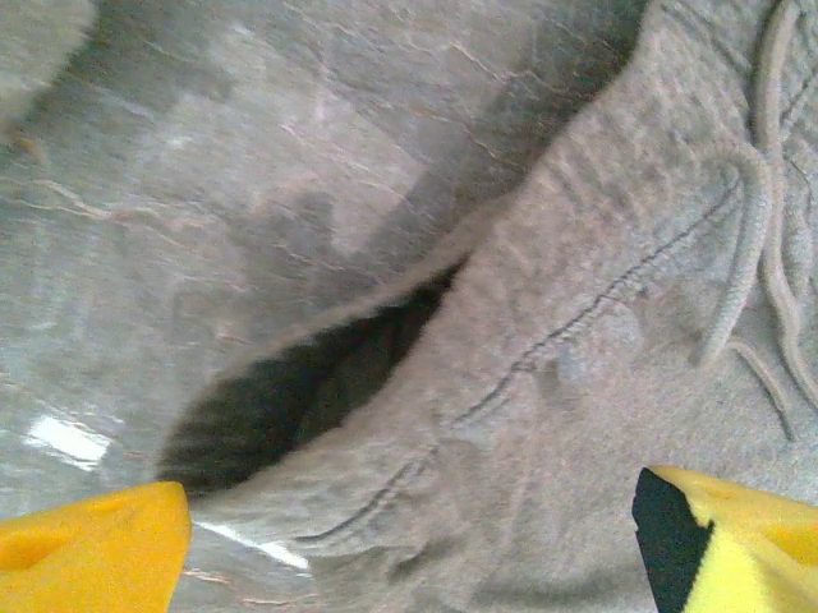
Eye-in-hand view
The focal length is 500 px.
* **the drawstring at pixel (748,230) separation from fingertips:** 16.9 cm
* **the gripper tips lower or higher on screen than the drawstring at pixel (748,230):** lower
